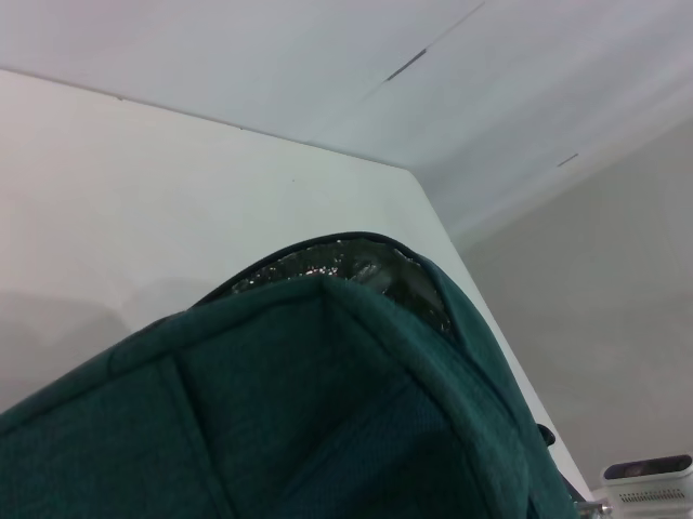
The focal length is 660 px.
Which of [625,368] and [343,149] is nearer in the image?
[343,149]

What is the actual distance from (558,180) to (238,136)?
3.311 feet

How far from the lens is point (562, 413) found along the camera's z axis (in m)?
1.655

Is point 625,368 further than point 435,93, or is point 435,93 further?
point 625,368

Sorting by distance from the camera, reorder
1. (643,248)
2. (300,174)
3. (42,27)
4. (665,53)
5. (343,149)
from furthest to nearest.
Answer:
(643,248)
(665,53)
(343,149)
(300,174)
(42,27)

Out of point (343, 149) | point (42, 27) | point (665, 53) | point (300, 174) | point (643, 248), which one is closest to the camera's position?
point (42, 27)

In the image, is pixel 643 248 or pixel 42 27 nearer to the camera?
pixel 42 27

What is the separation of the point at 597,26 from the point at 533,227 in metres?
0.971

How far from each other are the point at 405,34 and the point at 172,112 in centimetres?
19.7

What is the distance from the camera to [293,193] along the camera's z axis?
583mm

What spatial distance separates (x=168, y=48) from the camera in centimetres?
41.9

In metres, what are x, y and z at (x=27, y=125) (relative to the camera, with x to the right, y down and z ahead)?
(-0.174, -0.076, 0.371)

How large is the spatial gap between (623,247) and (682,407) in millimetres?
395

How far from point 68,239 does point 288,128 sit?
0.927 ft

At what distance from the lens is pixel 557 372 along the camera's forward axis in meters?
1.650

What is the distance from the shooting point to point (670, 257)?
1.517m

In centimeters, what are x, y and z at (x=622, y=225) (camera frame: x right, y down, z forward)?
(66.0, -8.7, 155.4)

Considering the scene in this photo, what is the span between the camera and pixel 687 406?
154.1 cm

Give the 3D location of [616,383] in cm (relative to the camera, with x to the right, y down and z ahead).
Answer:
(66.4, 29.1, 159.7)

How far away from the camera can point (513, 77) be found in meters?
0.731

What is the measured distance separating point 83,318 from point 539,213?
1441 millimetres

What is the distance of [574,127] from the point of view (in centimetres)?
104.1

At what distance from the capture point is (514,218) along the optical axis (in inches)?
63.16
